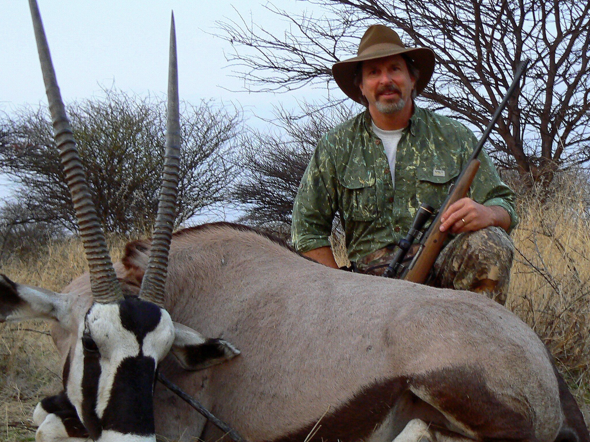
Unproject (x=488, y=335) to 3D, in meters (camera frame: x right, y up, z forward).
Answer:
(0.82, -0.48, 2.89)

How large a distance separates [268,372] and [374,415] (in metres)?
0.51

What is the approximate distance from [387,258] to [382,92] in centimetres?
114

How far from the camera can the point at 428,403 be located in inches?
112

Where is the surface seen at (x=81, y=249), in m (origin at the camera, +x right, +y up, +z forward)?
(-2.79, -0.38, 9.24)

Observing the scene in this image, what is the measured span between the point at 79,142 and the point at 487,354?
12.1 metres

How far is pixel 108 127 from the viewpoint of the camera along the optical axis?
46.2 feet

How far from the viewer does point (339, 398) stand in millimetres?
2924

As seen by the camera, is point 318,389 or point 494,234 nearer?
point 318,389

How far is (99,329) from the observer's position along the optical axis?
2656 mm

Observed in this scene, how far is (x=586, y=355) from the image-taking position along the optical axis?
4.30m

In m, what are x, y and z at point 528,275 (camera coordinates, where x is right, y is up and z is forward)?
(1.88, -0.44, 5.54)

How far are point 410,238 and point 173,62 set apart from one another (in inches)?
74.3

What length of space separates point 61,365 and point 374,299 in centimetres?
147

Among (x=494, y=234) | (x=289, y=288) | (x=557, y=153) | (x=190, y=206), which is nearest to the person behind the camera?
(x=289, y=288)

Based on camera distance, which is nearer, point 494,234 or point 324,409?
point 324,409

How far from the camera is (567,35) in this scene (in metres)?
9.83

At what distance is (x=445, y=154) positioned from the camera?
184 inches

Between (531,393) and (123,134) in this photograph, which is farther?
(123,134)

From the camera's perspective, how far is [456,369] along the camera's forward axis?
2.79 meters

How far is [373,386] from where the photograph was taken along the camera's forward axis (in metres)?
2.89

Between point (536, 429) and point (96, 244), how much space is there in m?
1.94

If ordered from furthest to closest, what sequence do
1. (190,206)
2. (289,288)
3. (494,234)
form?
(190,206)
(494,234)
(289,288)
